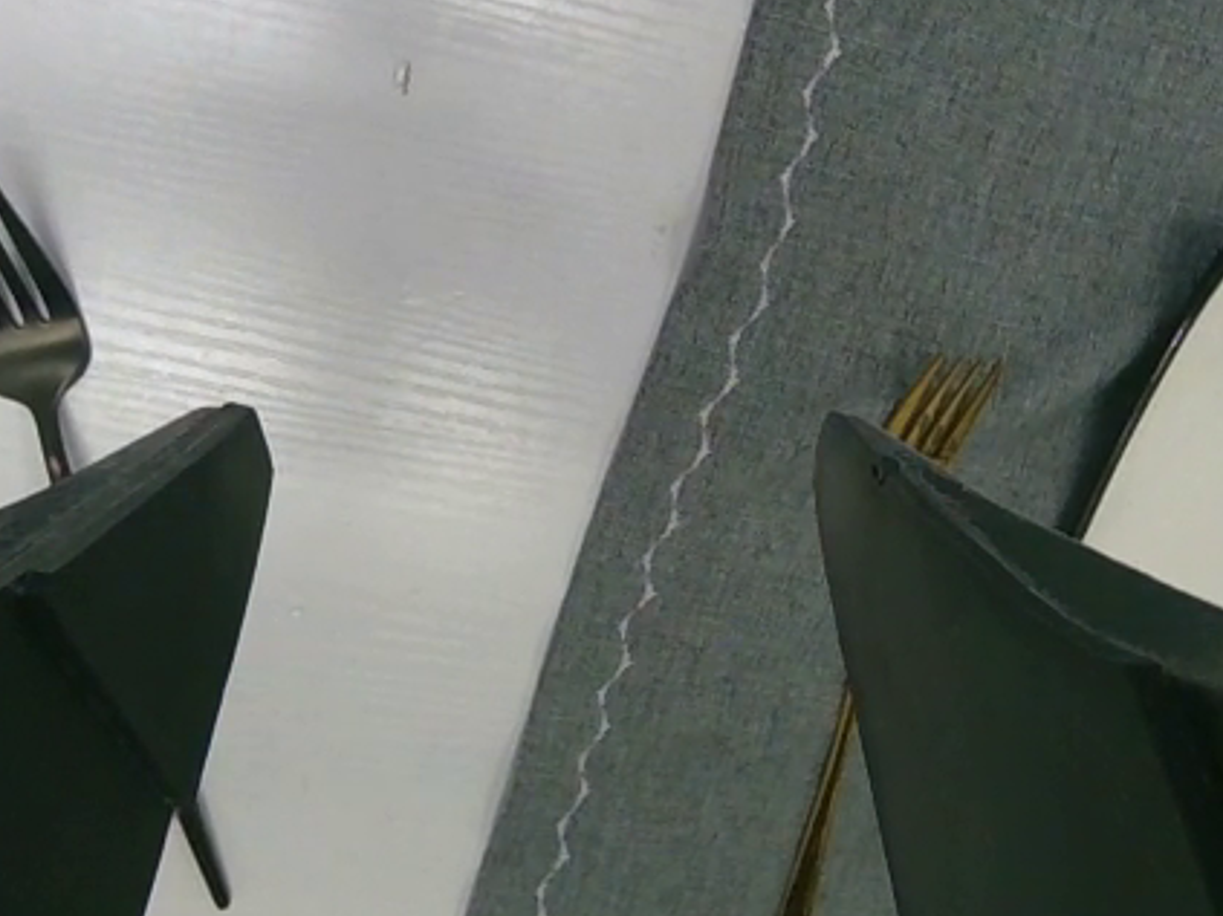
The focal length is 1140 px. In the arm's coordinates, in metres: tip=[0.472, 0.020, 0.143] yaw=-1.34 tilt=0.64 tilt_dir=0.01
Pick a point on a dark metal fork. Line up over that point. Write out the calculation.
Dark metal fork: at (21, 325)
Spot straight below the gripper: (472, 231)
Gap right in the image ≈ -0.104 m
Gap up in the image ≈ -0.018 m
Image right, in the arm's axes = (cos(yaw), sin(yaw)) = (cos(-1.34), sin(-1.34)) = (0.229, -0.973)
Image up, in the arm's axes = (-sin(yaw), cos(yaw)) = (0.973, 0.229)
Move = gap right · image right + gap up · image up = -0.104 · (0.229, -0.973) + (-0.018) · (0.973, 0.229) = (-0.041, 0.097) m
Target = tip + move = (0.472, 0.020) + (-0.041, 0.097) = (0.431, 0.117) m
Length of the move = √((-0.041)² + 0.097²) = 0.105 m
Already lined up (within 0.02 m)? 0.105 ≥ 0.02, so no
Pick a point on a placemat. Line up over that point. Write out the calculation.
Placemat: at (1114, 4)
Spot straight below the gripper: (472, 231)
Gap right in the image ≈ 0.161 m
Gap up in the image ≈ 0.054 m
Image right, in the arm's axes = (cos(yaw), sin(yaw)) = (cos(-1.34), sin(-1.34)) = (0.229, -0.973)
Image up, in the arm's axes = (-sin(yaw), cos(yaw)) = (0.973, 0.229)
Move = gap right · image right + gap up · image up = 0.161 · (0.229, -0.973) + 0.054 · (0.973, 0.229) = (0.089, -0.144) m
Target = tip + move = (0.472, 0.020) + (0.089, -0.144) = (0.561, -0.124) m
Length of the move = √(0.089² + (-0.144)²) = 0.169 m
Already lined up (within 0.02 m)? 0.169 ≥ 0.02, so no
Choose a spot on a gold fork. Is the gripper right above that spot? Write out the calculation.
Gold fork: at (952, 394)
Spot straight below the gripper: (472, 231)
Gap right in the image ≈ 0.126 m
Gap up in the image ≈ -0.047 m
Image right, in the arm's axes = (cos(yaw), sin(yaw)) = (cos(-1.34), sin(-1.34)) = (0.229, -0.973)
Image up, in the arm's axes = (-sin(yaw), cos(yaw)) = (0.973, 0.229)
Move = gap right · image right + gap up · image up = 0.126 · (0.229, -0.973) + (-0.047) · (0.973, 0.229) = (-0.017, -0.133) m
Target = tip + move = (0.472, 0.020) + (-0.017, -0.133) = (0.455, -0.113) m
Length of the move = √((-0.017)² + (-0.133)²) = 0.134 m
Lined up (within 0.02 m)? 0.134 ≥ 0.02, so no
